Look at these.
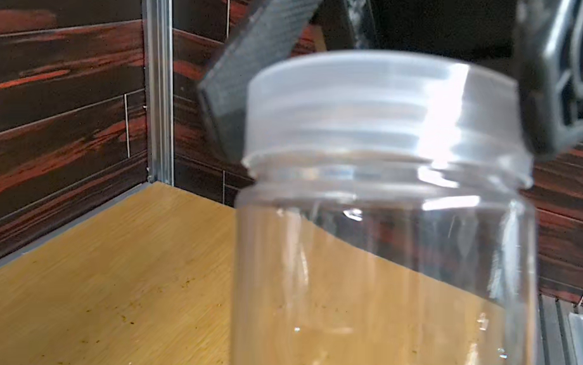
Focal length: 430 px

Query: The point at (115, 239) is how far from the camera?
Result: about 692 mm
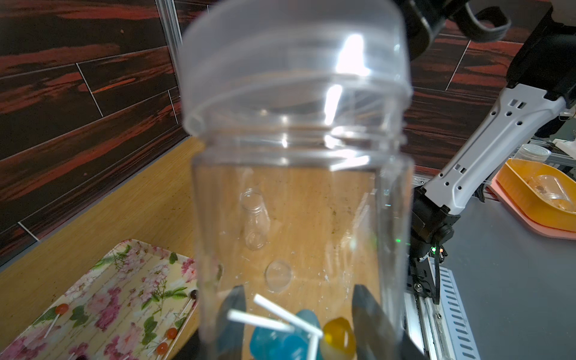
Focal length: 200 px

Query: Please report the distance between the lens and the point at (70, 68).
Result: about 409 mm
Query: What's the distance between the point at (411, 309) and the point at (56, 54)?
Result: about 809 mm
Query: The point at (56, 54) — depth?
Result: about 386 mm
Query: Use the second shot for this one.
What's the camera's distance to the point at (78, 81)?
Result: about 425 mm
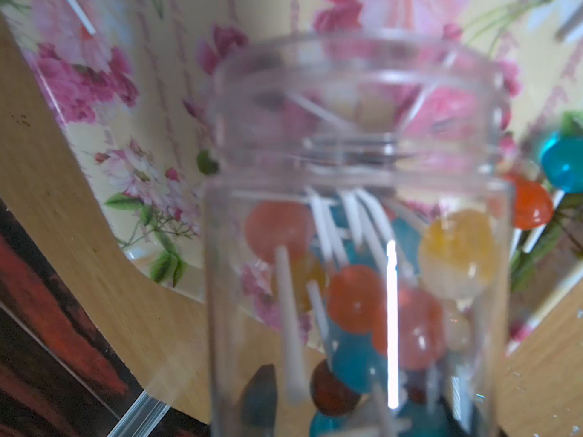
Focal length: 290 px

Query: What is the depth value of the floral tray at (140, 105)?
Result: about 131 mm
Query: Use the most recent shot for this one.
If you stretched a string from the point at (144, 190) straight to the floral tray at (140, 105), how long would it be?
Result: about 48 mm
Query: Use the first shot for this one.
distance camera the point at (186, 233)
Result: about 719 mm
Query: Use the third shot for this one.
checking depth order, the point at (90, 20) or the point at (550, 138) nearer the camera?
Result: the point at (550, 138)
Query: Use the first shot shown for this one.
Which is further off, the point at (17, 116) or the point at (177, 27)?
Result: the point at (177, 27)
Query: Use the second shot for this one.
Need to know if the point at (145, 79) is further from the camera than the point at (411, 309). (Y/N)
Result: Y
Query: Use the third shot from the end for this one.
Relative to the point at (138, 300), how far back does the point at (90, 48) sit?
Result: about 90 mm
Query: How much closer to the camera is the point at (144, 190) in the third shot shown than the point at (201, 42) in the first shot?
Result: 595 mm
